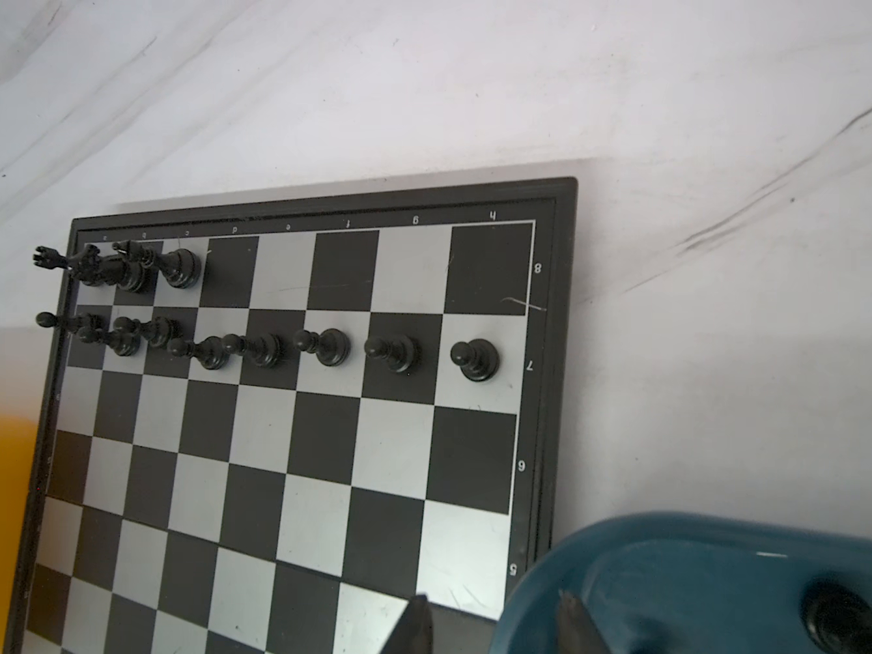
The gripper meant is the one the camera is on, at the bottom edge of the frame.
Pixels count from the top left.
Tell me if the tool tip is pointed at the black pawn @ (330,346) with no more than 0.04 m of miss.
No

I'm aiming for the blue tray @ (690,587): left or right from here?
Pretty sure it's right.

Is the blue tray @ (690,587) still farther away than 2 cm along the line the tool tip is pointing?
Yes

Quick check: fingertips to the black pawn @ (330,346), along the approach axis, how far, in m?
It's 0.112 m.

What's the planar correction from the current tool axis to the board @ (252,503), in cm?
The in-plane displacement from the gripper axis to the board @ (252,503) amounts to 10.9 cm left and 5.7 cm down.

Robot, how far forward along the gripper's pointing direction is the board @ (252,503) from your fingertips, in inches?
3.8 in ahead.

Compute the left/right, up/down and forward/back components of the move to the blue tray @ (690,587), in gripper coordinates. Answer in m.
Go 0.073 m right, 0.047 m down and 0.044 m forward.

